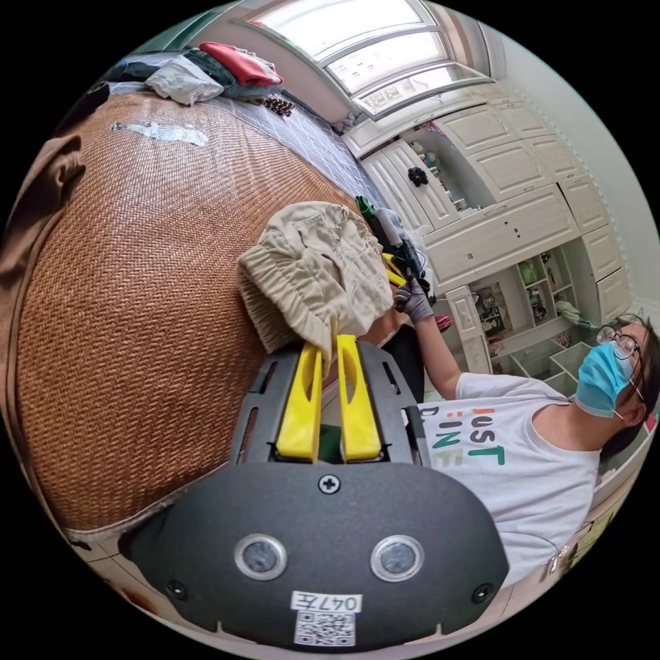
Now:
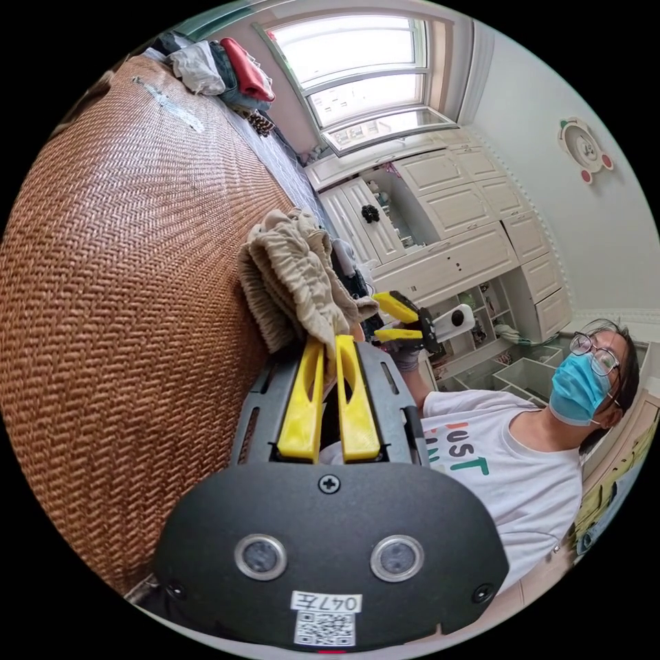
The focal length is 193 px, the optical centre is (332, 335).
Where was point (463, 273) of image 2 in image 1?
[522, 241]
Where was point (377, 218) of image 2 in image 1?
[425, 181]
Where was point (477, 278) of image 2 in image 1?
[536, 247]
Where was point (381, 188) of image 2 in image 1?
[426, 148]
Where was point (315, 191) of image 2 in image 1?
[357, 158]
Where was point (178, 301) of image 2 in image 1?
[194, 317]
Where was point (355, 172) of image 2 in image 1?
[395, 134]
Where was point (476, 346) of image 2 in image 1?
[535, 323]
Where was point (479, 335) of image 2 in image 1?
[540, 310]
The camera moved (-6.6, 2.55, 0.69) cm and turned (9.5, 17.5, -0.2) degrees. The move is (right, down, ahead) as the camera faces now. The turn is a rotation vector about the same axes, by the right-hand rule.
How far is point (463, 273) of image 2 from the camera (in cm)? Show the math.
Match in image 1: (522, 241)
Lens distortion: too large to triangulate
Estimated depth: about 167.5 cm
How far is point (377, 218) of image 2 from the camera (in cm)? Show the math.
Match in image 1: (425, 181)
Lens distortion: too large to triangulate
Estimated depth: about 180.8 cm
